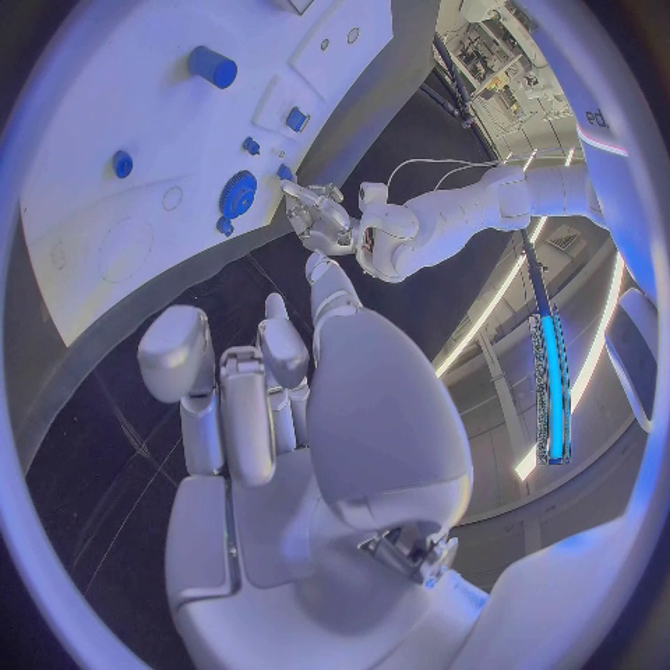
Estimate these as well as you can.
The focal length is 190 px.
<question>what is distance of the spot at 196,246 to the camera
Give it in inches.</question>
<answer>8.5 in</answer>
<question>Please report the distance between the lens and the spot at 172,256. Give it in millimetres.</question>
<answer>179 mm</answer>
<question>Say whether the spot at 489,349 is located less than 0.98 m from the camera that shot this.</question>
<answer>no</answer>
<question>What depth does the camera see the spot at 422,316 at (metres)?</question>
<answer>1.090 m</answer>
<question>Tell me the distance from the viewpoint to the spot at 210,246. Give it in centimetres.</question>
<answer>24.6 cm</answer>
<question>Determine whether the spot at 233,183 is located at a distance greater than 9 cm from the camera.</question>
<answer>yes</answer>
